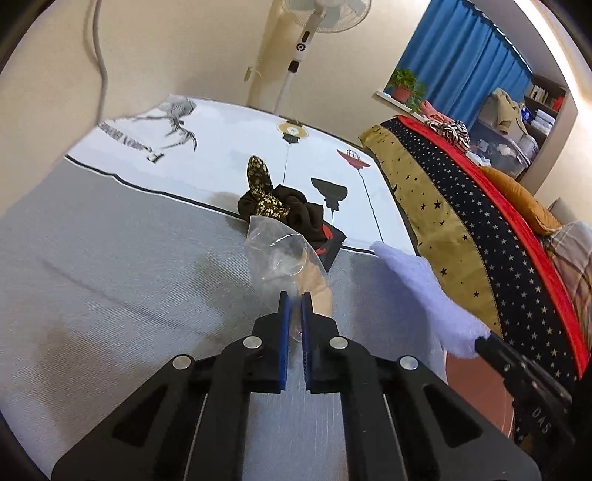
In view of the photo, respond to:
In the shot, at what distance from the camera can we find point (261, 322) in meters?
0.097

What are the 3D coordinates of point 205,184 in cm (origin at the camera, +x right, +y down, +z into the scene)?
(-9.9, -6.3, 23.3)

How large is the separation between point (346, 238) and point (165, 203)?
0.196 metres

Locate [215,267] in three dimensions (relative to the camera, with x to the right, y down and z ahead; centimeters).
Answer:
(-6.4, 2.0, 17.2)

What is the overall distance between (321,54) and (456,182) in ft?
3.683

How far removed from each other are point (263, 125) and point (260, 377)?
16.91 inches

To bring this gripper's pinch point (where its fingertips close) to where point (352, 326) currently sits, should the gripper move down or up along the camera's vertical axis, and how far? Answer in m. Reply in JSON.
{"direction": "down", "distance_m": 0.035}

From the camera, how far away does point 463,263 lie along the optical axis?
15.76 inches

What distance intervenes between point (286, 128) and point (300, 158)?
11.3 centimetres

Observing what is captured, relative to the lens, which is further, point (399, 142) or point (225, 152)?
point (399, 142)

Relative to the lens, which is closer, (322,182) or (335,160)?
(322,182)

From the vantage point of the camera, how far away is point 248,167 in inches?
7.35

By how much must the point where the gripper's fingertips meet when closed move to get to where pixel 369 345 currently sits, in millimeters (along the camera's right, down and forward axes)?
(61, 51, 38)

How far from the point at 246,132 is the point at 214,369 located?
1.243 ft

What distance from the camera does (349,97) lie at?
1221mm

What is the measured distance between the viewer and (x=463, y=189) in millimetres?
446

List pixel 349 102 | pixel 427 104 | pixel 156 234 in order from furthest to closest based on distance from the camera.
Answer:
pixel 427 104 → pixel 349 102 → pixel 156 234

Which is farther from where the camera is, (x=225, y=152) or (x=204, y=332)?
(x=225, y=152)

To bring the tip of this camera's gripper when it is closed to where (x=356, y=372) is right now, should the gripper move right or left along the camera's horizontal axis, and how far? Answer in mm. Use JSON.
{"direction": "right", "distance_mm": 20}

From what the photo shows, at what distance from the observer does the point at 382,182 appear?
0.401 metres

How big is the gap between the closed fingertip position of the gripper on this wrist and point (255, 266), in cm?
3.3

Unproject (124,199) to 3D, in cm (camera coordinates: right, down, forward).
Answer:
(-16.8, -4.2, 17.4)

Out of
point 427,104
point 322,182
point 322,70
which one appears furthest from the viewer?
point 427,104

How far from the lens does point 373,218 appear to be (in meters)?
0.299

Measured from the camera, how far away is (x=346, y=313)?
0.184 m

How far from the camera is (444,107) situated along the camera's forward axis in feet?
5.284

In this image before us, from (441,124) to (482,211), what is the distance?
599mm
